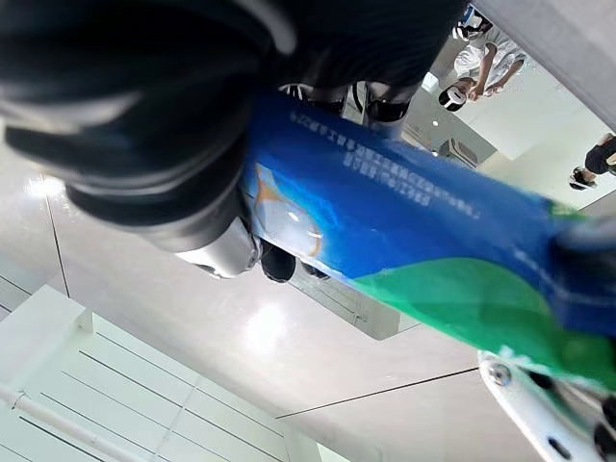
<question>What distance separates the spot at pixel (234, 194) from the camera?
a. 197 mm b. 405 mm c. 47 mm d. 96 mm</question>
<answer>d</answer>
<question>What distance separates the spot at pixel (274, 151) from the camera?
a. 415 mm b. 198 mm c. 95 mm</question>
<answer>c</answer>
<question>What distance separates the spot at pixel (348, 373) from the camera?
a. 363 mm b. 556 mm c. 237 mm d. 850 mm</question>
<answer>d</answer>
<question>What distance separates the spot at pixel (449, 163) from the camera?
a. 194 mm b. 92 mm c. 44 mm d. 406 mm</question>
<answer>b</answer>
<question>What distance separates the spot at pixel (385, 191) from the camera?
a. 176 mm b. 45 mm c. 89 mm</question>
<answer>c</answer>
